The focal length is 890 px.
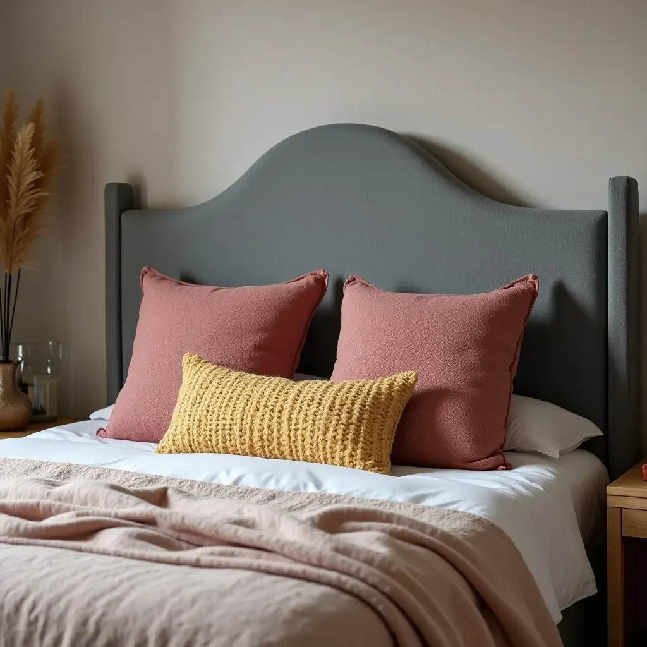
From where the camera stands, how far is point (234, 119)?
9.70ft

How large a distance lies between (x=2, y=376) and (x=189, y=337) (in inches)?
32.1

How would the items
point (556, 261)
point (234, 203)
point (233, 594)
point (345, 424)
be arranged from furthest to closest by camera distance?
point (234, 203) → point (556, 261) → point (345, 424) → point (233, 594)

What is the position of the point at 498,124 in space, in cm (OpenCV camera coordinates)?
(50, -57, 255)

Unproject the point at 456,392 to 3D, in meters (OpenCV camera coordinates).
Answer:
(0.32, 0.16, 2.11)

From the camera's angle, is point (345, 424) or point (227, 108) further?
point (227, 108)

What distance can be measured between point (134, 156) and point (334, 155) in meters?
0.85

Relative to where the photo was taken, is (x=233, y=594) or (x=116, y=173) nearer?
(x=233, y=594)

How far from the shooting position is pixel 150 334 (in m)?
2.60

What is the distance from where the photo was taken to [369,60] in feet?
8.93

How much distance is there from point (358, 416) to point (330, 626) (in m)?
0.85

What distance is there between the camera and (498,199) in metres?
2.56

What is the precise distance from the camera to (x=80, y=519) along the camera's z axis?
4.65ft

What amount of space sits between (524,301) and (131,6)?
1821 millimetres

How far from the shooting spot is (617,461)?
7.57 feet

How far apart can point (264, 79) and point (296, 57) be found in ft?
0.44

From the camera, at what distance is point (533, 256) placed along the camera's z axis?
2381 millimetres

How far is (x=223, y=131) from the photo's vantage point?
2979 mm

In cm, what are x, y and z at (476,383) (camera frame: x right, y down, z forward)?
(36, 14, 212)

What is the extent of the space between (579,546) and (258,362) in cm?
95

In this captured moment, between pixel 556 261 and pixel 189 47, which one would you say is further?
pixel 189 47

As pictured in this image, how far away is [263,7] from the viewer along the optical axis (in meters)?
2.89

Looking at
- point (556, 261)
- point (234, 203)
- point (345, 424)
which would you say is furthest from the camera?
point (234, 203)
